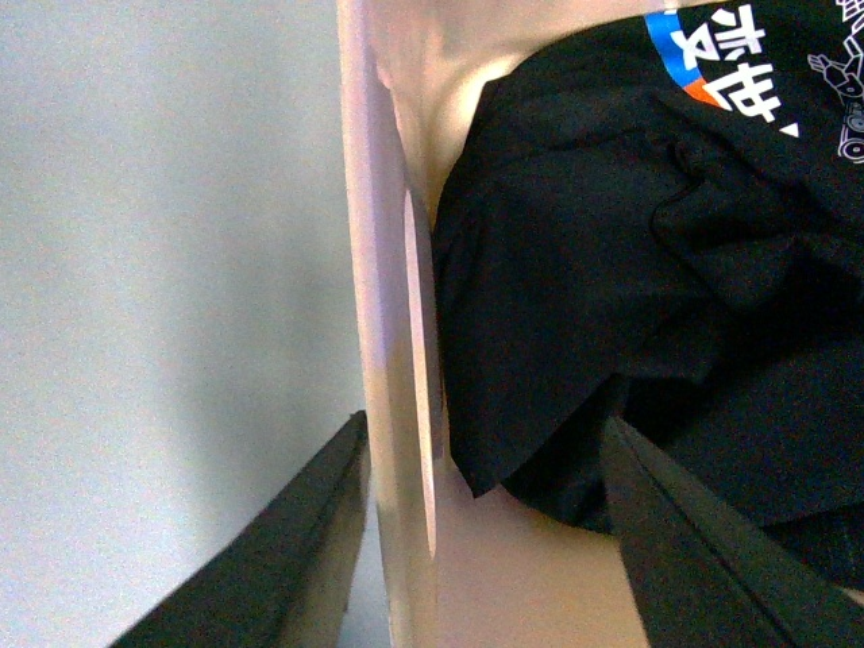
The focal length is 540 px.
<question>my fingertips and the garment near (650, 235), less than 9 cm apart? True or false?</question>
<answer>False</answer>
